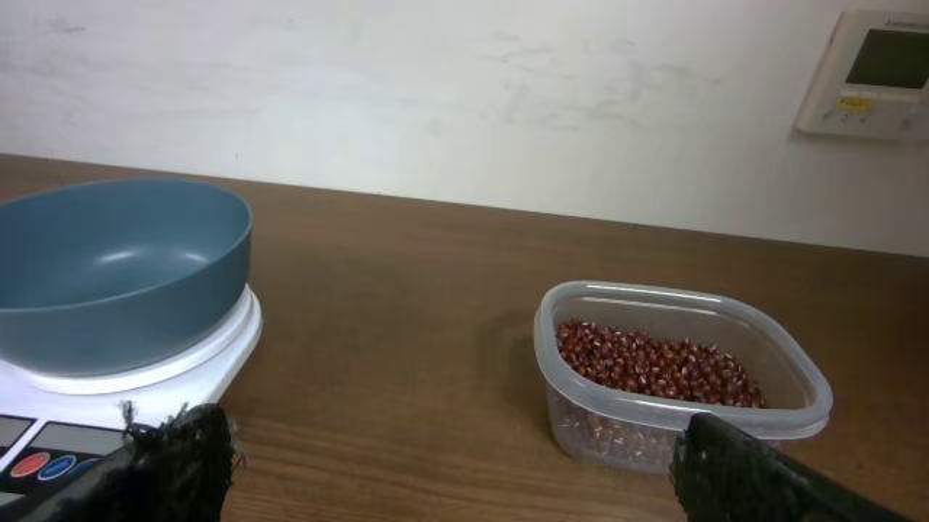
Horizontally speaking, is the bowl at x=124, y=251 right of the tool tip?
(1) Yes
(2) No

(2)

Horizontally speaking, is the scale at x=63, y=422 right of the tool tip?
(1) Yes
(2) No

(2)

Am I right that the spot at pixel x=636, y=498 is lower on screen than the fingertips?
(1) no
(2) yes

(2)

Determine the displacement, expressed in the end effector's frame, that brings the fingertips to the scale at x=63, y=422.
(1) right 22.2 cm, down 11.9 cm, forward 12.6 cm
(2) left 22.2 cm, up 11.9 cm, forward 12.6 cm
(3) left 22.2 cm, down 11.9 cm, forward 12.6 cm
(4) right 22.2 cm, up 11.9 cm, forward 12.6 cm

(3)

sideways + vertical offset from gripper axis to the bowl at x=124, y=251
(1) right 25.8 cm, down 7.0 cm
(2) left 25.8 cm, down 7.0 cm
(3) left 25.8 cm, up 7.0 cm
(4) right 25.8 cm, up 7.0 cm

(2)

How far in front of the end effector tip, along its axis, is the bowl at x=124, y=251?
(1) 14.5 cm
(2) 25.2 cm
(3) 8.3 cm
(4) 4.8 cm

(2)

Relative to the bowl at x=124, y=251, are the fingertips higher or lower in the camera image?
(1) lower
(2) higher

(1)

